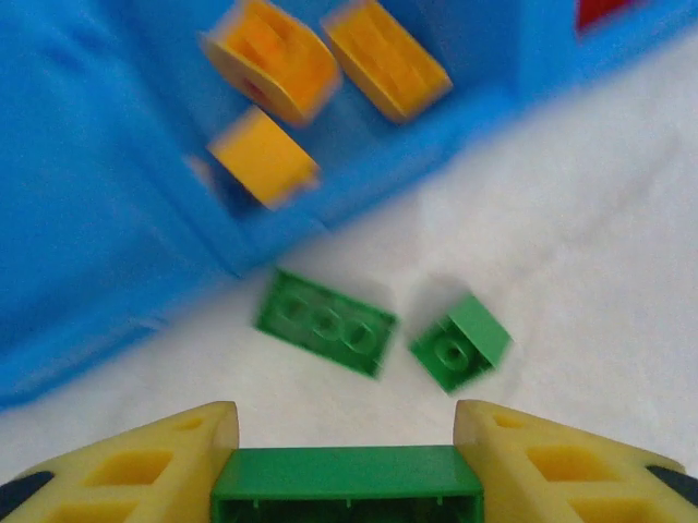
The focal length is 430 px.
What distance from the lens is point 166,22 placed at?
0.25 m

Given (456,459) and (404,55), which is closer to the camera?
(456,459)

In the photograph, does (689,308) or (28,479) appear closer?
(28,479)

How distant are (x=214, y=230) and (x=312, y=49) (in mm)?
109

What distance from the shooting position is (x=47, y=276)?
214 mm

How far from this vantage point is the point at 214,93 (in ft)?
0.79

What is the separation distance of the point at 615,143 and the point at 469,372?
6.07 inches

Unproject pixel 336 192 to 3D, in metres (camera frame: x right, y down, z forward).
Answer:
(-0.003, -0.029, 0.174)

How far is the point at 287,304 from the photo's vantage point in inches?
7.96

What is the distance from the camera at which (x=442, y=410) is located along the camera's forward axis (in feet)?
0.69

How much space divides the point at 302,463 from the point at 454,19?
0.19m

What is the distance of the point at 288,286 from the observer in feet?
0.67

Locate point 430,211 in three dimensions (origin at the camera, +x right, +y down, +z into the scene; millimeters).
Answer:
(47, -27, 230)

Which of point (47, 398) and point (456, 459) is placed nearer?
point (456, 459)

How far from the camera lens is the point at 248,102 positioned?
240mm

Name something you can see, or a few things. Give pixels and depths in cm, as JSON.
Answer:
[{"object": "blue bin", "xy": [98, 317], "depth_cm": 16.6}, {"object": "small green brick", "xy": [460, 342], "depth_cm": 19.4}, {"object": "pale table", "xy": [589, 218], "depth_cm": 22.8}, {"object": "long green brick", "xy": [326, 321], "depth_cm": 20.1}]

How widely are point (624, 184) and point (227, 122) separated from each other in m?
0.22

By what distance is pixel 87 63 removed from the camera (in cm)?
12.8
